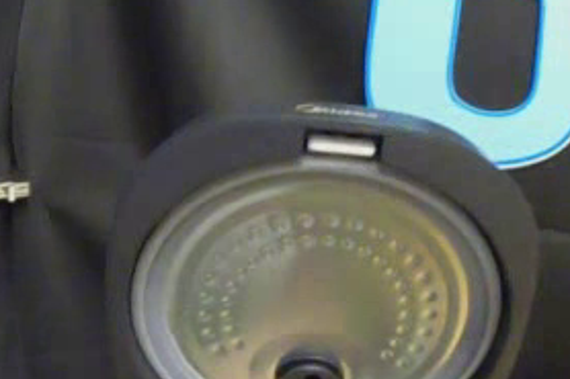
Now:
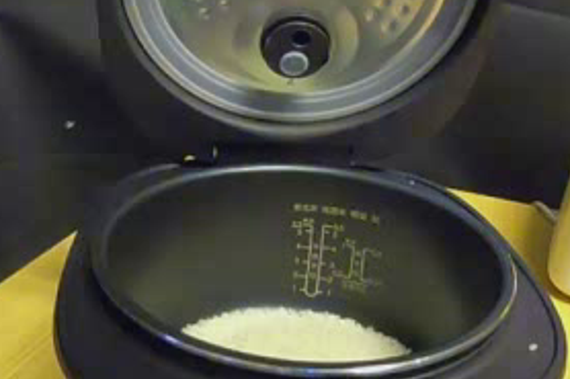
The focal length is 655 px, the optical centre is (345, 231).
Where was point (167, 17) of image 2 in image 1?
[181, 351]
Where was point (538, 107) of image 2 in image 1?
out of view
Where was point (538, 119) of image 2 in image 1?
out of view
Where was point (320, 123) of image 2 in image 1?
out of view
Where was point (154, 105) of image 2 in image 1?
out of view
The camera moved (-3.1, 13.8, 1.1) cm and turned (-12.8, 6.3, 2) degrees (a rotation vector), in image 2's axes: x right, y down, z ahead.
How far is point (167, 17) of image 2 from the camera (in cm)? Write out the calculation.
In image 1: (181, 351)
Lens distortion: too large to triangulate
Depth by eye ≈ 34.5 cm
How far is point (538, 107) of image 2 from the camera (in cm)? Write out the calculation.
In image 1: out of view, so can't triangulate
Depth by eye ≈ 78.3 cm
